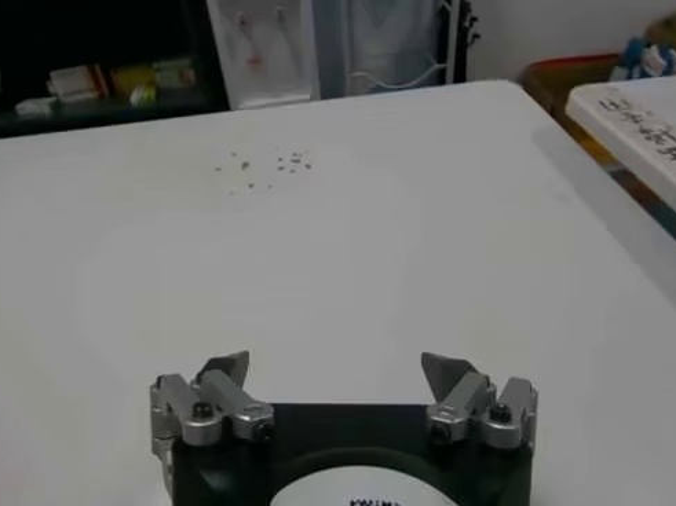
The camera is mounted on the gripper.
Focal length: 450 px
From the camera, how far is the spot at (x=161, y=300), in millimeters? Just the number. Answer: 351
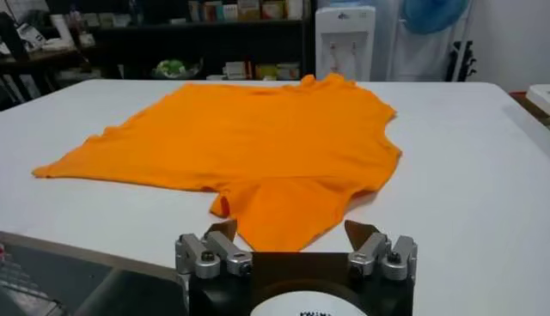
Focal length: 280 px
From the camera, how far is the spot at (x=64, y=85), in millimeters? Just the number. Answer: 2288
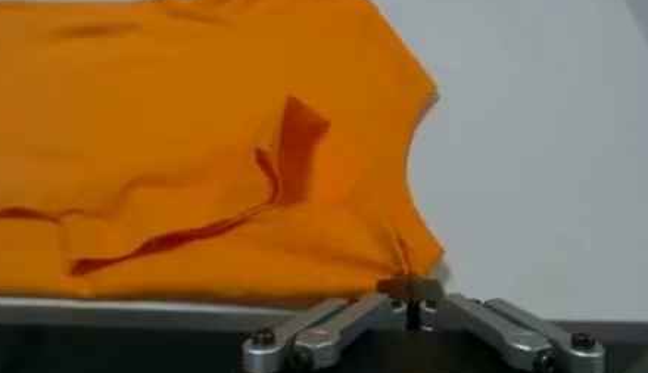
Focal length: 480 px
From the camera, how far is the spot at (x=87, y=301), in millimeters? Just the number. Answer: 280
